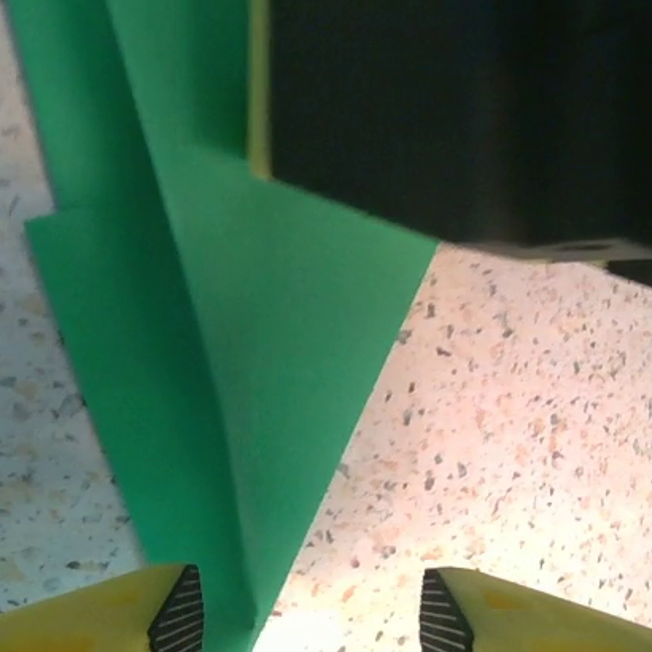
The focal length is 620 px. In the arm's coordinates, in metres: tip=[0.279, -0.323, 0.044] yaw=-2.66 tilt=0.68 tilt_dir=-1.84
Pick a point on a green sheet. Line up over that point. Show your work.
Green sheet: pixel (231, 306)
Going straight down, the gripper lands at: (236, 545)
Gap right in the image ≈ -0.002 m
Gap up in the image ≈ 0.046 m
Image right, in the arm's axes = (cos(yaw), sin(yaw)) = (cos(-2.66), sin(-2.66)) = (-0.886, -0.463)
Image up, in the arm's axes = (-sin(yaw), cos(yaw)) = (0.463, -0.886)
Move = gap right × image right + gap up × image up = -0.002 × (-0.886, -0.463) + 0.046 × (0.463, -0.886) = (0.023, -0.040) m
New position = tip + move = (0.279, -0.323) + (0.023, -0.040) = (0.302, -0.363) m
Distance to move = √(0.023² + (-0.040)²) = 0.046 m
Lined up to begin with (within 0.02 m)? 0.046 ≥ 0.02, so no
